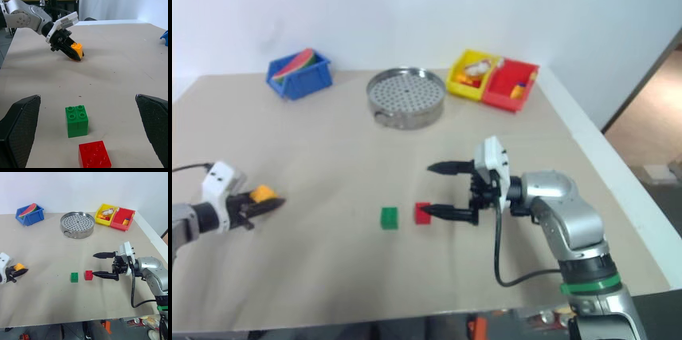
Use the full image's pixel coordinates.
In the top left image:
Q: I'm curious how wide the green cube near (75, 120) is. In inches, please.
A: 1.2 in
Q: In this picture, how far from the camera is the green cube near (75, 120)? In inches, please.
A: 7.4 in
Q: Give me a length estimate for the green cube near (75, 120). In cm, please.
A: 4.6 cm
